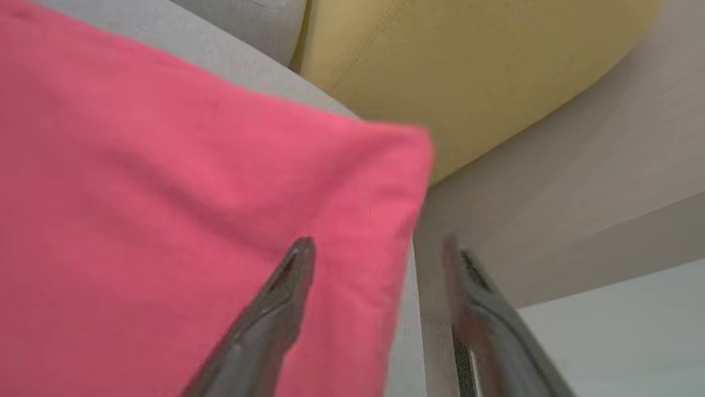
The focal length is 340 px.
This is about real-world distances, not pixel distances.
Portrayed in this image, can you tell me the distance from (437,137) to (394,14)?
0.588ft

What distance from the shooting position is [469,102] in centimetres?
44.2

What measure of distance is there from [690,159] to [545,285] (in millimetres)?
246

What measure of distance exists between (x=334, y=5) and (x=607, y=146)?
41.1 centimetres

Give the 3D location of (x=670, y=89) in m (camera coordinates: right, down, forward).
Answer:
(0.393, -0.136, 0.391)

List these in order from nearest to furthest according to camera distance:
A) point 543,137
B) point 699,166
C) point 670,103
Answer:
point 699,166
point 670,103
point 543,137

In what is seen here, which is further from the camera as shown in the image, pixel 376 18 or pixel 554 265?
pixel 554 265

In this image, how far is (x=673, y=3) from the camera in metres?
0.41

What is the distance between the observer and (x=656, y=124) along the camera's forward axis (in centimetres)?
39.2

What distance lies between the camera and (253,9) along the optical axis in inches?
16.85

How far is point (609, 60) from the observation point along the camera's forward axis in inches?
16.07

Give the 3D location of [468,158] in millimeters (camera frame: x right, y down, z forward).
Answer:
(189, -65, 543)

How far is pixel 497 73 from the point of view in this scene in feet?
1.33

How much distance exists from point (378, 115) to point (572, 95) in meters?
0.26

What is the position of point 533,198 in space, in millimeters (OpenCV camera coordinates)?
(265, 0, 479)

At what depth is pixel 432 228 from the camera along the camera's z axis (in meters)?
0.61

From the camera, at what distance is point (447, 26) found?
0.37 m

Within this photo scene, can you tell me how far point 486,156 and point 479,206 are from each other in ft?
0.28

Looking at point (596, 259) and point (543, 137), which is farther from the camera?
point (543, 137)

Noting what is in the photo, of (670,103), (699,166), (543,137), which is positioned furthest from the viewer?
(543,137)

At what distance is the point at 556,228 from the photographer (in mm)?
443

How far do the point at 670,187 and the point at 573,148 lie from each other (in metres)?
0.13

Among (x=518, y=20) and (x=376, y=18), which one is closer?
(x=518, y=20)
